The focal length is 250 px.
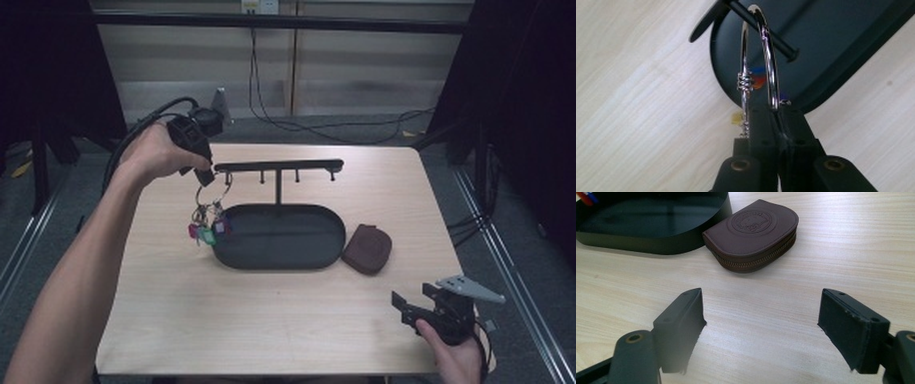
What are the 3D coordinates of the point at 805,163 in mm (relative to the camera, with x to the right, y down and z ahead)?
(19, 22, 79)

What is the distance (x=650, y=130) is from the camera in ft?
0.99

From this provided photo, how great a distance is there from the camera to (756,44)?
29.4 centimetres

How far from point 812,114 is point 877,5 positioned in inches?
5.86

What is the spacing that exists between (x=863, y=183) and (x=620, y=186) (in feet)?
1.06

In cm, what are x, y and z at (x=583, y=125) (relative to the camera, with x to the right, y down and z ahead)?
(-19.3, 3.5, 29.9)

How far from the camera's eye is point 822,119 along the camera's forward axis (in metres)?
0.31

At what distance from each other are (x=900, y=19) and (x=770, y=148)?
0.981 ft

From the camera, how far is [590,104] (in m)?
0.30

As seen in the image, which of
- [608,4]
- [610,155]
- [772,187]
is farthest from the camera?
[610,155]

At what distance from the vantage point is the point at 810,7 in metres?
0.29

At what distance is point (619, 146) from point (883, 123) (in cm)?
32.9

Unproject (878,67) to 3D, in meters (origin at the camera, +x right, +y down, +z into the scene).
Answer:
(0.162, -0.034, 0.304)

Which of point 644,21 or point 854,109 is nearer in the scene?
point 644,21

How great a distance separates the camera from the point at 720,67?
0.974ft

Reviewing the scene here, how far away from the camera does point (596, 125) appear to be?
11.80 inches

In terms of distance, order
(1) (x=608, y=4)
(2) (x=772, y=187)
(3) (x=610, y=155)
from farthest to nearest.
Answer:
(3) (x=610, y=155) > (1) (x=608, y=4) > (2) (x=772, y=187)

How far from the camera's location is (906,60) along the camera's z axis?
30.4 centimetres

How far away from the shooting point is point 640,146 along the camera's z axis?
0.999 ft

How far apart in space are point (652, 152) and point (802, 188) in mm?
265

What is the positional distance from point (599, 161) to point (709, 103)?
0.15 m
